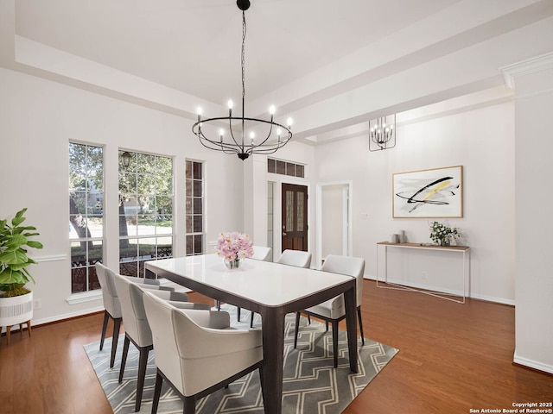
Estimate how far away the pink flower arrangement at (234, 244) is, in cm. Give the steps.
Endpoints: (216, 247), (253, 247)
True span ≈ 35.5 cm
Apparent span = 253 - 216 = 37 px
Focal length ≈ 280 px
Distance from the camera = focal length * true span / apparent span = 280 * 35.5 / 37 = 268.6 cm
